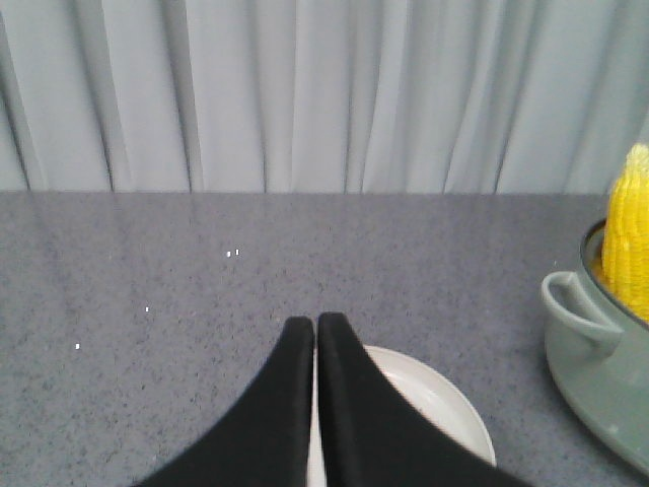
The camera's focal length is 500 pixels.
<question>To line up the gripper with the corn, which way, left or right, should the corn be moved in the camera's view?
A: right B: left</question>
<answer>B</answer>
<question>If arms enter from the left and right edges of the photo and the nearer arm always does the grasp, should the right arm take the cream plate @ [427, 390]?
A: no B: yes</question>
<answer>B</answer>
